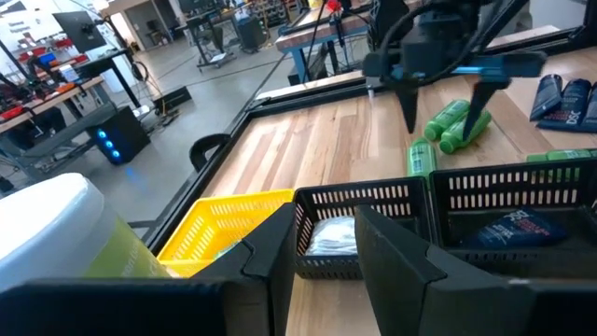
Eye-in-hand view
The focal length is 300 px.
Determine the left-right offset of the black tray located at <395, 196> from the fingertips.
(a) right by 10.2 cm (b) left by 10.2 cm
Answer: (a)
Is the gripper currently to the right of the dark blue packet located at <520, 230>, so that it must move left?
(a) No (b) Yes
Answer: (a)
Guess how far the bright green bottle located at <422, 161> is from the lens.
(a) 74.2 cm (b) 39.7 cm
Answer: (b)
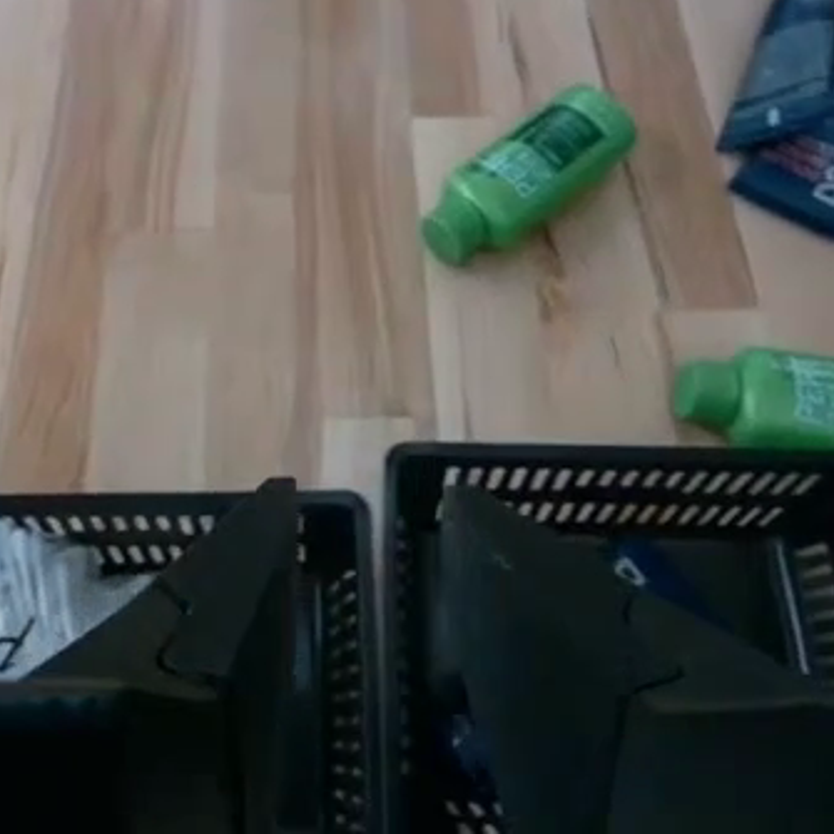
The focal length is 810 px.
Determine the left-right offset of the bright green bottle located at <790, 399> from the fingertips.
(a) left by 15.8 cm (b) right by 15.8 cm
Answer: (b)
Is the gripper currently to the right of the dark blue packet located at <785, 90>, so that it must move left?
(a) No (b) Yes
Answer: (a)
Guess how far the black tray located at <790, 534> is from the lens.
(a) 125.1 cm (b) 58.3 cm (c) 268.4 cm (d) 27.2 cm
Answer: (d)
